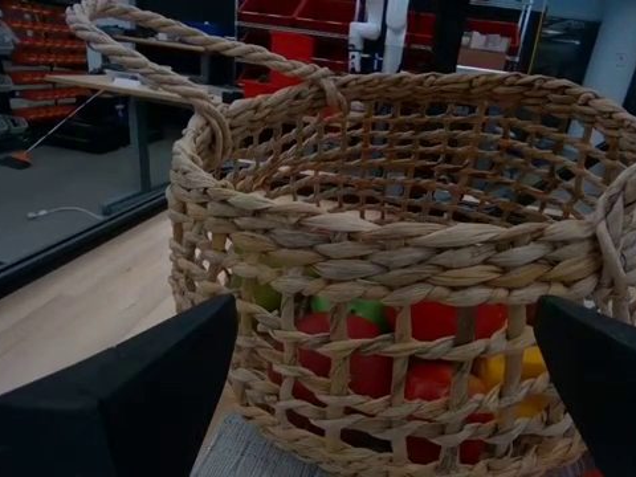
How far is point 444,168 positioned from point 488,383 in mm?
244

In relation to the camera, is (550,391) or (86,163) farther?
(86,163)

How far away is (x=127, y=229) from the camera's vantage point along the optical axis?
584 millimetres

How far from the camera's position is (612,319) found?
8.5 centimetres

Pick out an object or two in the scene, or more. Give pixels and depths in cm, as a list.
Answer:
- basket (431, 252): 14.7 cm

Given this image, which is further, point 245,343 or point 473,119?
point 473,119

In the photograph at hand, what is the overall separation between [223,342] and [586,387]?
78mm

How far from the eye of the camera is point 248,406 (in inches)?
8.60

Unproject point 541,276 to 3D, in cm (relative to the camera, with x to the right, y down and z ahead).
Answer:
(7.9, 1.3, 14.5)

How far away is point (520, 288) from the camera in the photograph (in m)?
0.146

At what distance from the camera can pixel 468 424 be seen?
17.3cm

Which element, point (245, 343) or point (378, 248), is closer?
point (378, 248)

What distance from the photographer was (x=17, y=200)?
10.432 ft

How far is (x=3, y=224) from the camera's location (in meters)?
2.803

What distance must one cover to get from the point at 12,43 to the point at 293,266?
4.956 m

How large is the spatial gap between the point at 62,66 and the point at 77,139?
765 millimetres

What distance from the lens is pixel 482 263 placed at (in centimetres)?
14.5

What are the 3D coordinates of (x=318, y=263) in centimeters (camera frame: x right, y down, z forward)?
(0.1, 0.9, 16.1)
